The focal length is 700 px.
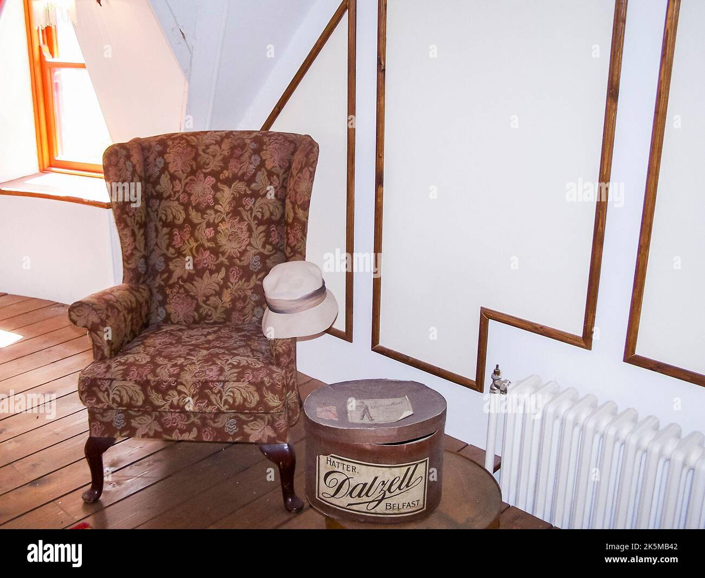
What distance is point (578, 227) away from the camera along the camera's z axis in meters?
2.34

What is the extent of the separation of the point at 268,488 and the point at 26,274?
2768mm

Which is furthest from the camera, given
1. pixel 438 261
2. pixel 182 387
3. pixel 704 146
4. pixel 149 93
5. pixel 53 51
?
pixel 53 51

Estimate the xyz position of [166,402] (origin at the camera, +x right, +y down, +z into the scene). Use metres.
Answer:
(-0.64, 0.39, 2.42)

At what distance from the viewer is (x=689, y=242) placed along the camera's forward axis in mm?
2074

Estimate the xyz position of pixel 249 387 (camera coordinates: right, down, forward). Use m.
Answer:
(-0.35, 0.34, 2.39)

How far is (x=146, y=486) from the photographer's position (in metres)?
2.67

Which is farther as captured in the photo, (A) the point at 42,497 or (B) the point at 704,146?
(A) the point at 42,497

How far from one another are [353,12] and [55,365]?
90.8 inches

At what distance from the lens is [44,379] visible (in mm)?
3492

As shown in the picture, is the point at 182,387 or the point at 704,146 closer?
the point at 704,146

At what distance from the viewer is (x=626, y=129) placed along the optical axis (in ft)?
7.14

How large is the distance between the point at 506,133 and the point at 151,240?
1481 mm

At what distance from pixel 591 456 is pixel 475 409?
700mm

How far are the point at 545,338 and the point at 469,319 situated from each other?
13.0 inches

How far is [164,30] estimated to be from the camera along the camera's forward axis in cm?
289

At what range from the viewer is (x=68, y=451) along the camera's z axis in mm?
2895

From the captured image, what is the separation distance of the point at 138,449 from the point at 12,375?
105 cm

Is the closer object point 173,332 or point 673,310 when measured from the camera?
point 673,310

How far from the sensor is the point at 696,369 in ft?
7.02

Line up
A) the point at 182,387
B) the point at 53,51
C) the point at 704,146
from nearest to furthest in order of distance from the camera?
the point at 704,146
the point at 182,387
the point at 53,51

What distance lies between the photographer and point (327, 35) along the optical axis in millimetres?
3025
